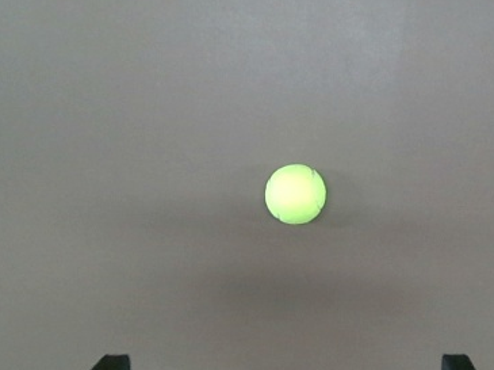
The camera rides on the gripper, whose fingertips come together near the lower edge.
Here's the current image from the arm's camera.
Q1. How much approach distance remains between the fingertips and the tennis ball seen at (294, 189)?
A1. 0.380 m

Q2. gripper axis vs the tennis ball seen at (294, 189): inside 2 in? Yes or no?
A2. yes

